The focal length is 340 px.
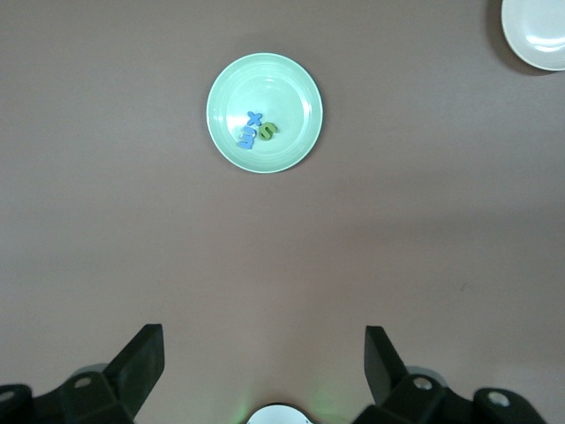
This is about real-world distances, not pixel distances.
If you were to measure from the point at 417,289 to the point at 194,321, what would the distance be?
0.45 metres

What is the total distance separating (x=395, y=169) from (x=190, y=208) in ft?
1.28

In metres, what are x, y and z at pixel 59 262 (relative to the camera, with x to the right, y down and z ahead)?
(-0.456, 0.095, 0.685)

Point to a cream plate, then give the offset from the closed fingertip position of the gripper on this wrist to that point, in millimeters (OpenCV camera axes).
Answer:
(538, 35), offset (427, -358, 395)

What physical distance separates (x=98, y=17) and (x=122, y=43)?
0.06 meters

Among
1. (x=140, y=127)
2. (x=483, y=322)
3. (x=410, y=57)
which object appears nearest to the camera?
(x=410, y=57)

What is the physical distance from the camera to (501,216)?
63.0cm

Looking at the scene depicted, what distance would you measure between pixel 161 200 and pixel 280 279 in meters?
0.27

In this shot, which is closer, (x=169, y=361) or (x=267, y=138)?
(x=267, y=138)

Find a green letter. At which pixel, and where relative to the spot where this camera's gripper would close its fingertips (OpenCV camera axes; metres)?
(268, 131), offset (-0.019, -0.212, 0.440)

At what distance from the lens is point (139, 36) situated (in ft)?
1.94

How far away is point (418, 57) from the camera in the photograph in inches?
22.82

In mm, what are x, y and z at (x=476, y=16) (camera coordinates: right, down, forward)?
(317, -331, 563)

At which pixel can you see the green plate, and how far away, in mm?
[292, 88], 593 mm

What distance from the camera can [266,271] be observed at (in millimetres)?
670

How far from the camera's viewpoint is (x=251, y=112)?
1.977 ft

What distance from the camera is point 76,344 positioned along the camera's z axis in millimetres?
722

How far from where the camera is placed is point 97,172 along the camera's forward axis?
0.64 meters

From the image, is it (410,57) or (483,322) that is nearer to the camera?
(410,57)

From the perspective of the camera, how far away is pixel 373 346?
13.3 cm
